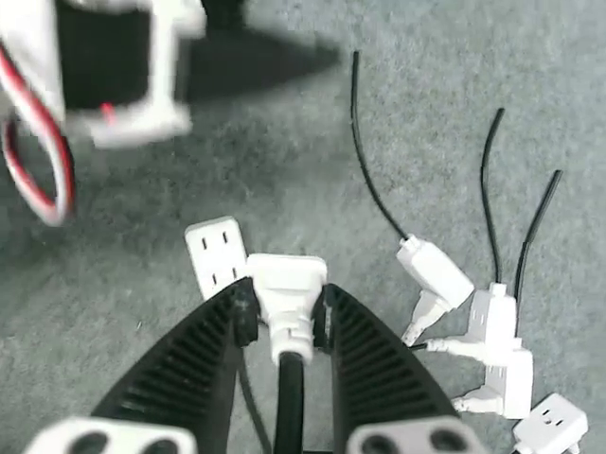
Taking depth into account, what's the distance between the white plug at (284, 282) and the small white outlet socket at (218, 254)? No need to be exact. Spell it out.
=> twelve centimetres
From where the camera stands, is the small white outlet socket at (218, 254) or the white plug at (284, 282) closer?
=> the white plug
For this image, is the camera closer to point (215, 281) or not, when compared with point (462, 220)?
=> yep
